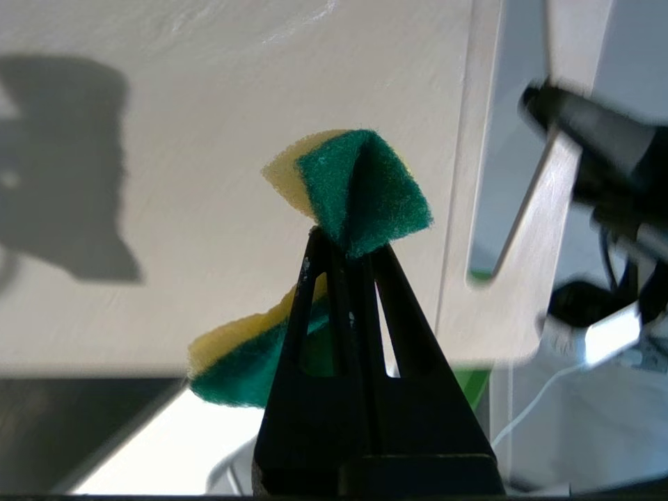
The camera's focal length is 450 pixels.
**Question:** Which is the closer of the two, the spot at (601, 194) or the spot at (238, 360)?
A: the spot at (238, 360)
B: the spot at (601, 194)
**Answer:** A

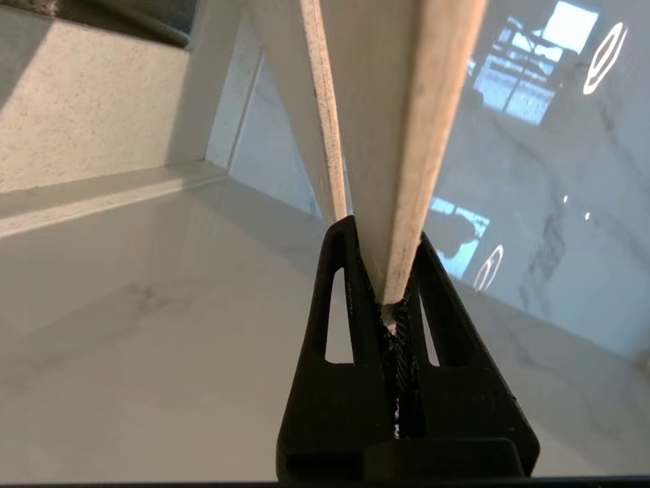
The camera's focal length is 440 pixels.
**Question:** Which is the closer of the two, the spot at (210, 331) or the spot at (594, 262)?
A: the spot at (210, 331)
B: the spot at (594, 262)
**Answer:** A

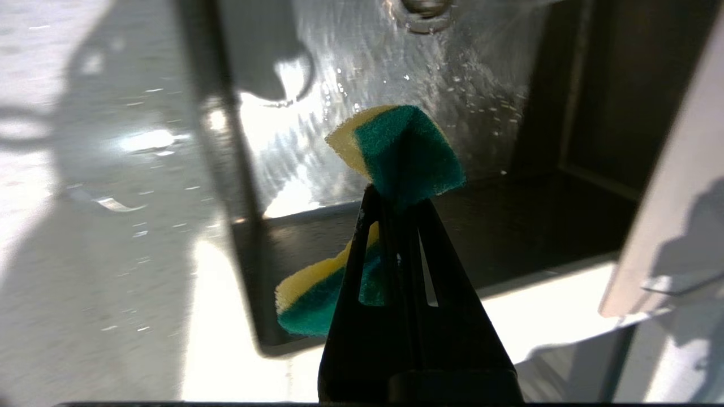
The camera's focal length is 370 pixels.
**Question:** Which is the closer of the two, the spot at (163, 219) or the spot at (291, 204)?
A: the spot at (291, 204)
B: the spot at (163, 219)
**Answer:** B

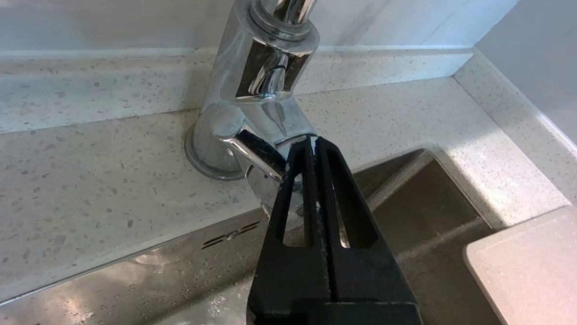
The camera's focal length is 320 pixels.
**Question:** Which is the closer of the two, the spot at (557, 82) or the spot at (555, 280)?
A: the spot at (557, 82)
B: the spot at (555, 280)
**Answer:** B

